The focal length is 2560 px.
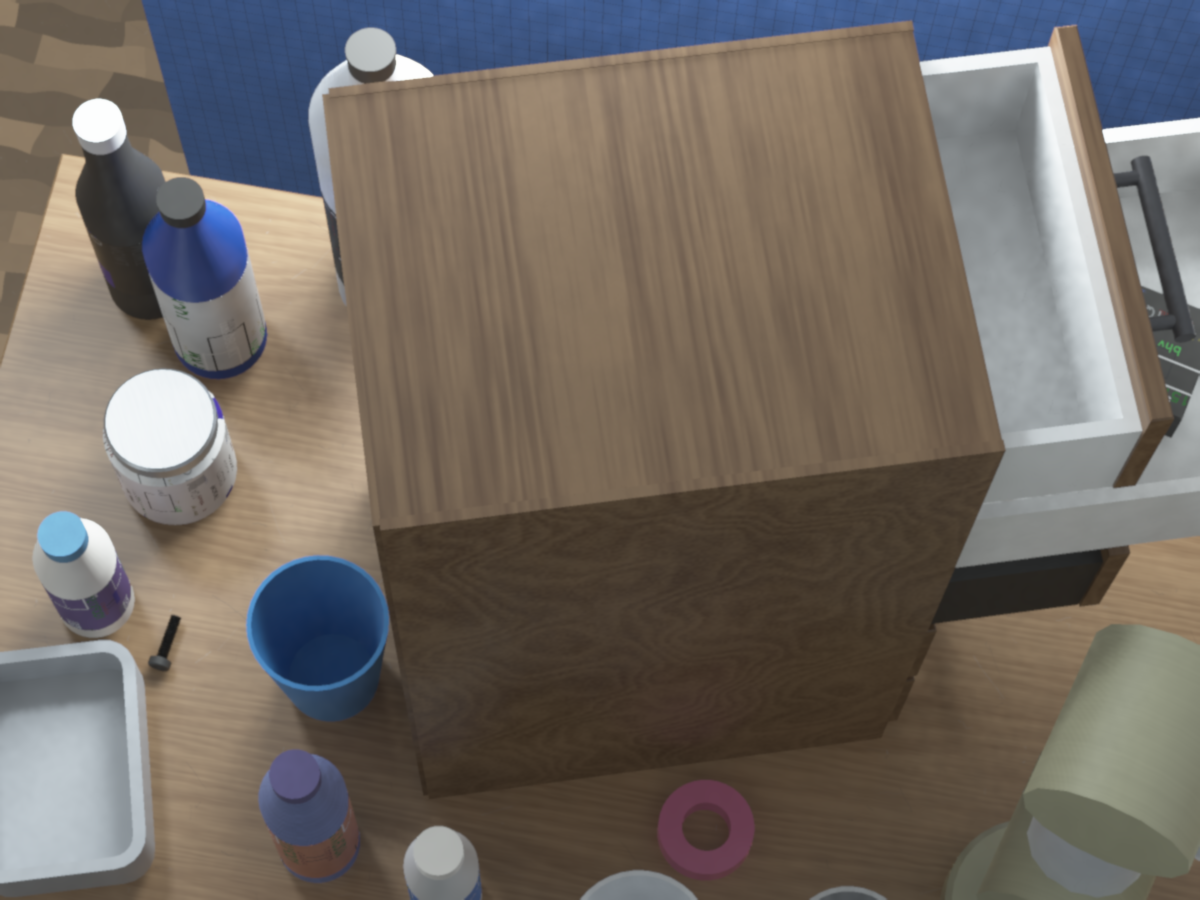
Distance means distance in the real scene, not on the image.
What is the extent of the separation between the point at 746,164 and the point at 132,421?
55.5 centimetres

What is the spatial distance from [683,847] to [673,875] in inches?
0.96

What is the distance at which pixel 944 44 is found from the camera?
74.61 inches

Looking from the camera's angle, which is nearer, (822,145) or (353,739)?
(822,145)

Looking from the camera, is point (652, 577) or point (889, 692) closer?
point (652, 577)

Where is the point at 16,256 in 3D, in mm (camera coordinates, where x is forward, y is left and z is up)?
(2875, 656, 217)

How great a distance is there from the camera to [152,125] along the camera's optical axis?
9.648 ft

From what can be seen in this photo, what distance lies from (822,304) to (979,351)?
80 millimetres

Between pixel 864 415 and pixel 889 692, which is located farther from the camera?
pixel 889 692

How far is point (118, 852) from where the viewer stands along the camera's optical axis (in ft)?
5.449

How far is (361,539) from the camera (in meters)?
1.748

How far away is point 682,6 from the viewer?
191.1cm

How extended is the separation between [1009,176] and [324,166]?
1.489ft

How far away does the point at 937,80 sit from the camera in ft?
4.414

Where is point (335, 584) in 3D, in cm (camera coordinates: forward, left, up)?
(165.0, 17.1, -8.7)

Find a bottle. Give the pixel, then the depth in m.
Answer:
(117, 205), 1.664 m

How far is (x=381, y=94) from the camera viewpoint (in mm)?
1300

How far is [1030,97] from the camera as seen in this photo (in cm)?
136.7
